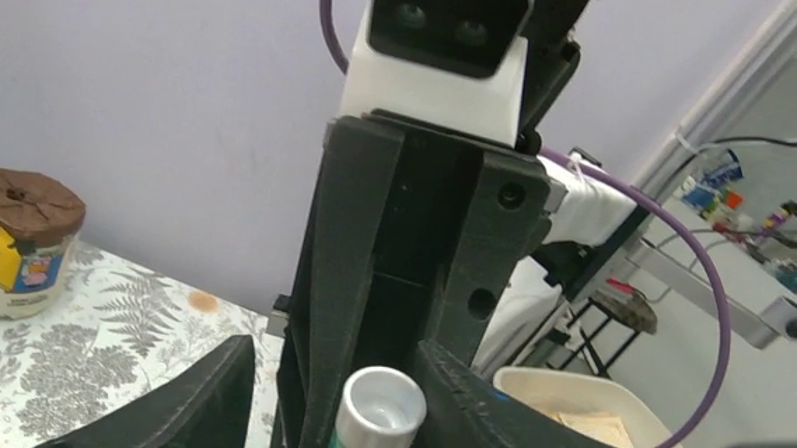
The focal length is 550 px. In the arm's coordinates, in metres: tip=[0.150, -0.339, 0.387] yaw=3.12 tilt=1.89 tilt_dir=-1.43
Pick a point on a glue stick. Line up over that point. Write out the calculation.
Glue stick: at (381, 413)
Spot straight below the gripper: (317, 374)
Offset right in the image ~ 0.011 m
Offset up in the image ~ -0.025 m
Image right, in the arm's axes = (cos(yaw), sin(yaw)) = (cos(3.12), sin(3.12)) = (-1.000, 0.022)
Image up, in the arm's axes = (-sin(yaw), cos(yaw)) = (-0.022, -1.000)
Move = offset right * image right + offset up * image up = 0.011 * (-1.000, 0.022) + (-0.025) * (-0.022, -1.000) = (-0.010, 0.025) m
Goal = tip + move = (0.150, -0.339) + (-0.010, 0.025) = (0.140, -0.314) m
Length of the move = sqrt((-0.010)**2 + 0.025**2) = 0.027 m
Already lined up (within 0.02 m)? 0.027 >= 0.02, so no
